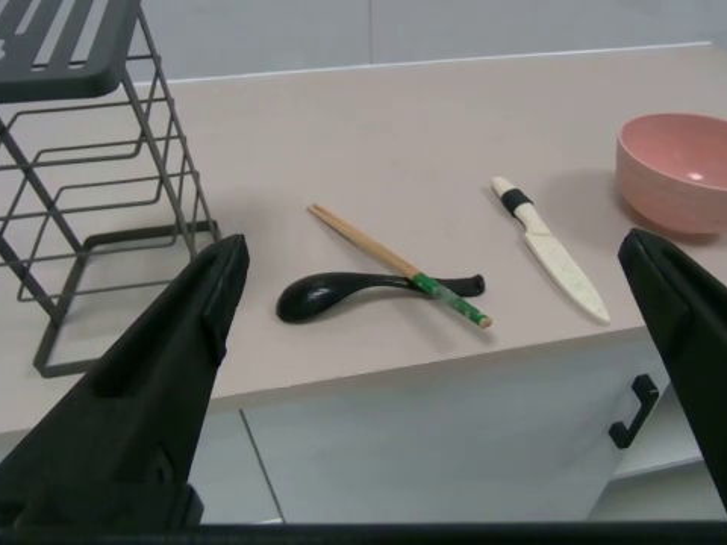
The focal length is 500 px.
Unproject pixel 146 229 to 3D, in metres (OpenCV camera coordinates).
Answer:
(-0.201, -0.040, 0.474)

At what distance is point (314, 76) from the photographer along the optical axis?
2.532 feet

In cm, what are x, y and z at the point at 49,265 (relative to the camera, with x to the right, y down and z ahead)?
(-27.1, -0.6, 44.6)

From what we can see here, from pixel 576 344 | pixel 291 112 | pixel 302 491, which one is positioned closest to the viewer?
pixel 576 344

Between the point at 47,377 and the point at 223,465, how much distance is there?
14.6 centimetres

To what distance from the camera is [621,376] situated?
1.388 feet

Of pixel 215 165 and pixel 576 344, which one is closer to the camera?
pixel 576 344

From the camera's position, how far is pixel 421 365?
1.125 ft

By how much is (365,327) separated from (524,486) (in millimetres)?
337

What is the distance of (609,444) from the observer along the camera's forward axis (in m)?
0.522

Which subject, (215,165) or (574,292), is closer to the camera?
(574,292)

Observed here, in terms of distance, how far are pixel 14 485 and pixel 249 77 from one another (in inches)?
31.07

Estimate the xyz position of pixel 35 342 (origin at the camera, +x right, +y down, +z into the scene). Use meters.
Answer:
(-0.245, 0.053, 0.386)

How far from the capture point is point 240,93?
0.728m

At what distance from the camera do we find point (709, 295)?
93 millimetres

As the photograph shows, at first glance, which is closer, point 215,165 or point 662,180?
point 662,180

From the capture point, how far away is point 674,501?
0.834 metres

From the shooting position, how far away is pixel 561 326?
1.185 ft

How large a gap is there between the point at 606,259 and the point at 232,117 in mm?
498

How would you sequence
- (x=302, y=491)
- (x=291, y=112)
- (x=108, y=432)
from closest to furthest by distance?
(x=108, y=432) < (x=302, y=491) < (x=291, y=112)

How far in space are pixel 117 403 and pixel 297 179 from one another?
0.476m

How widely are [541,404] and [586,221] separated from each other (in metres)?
0.179

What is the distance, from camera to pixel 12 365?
371 millimetres
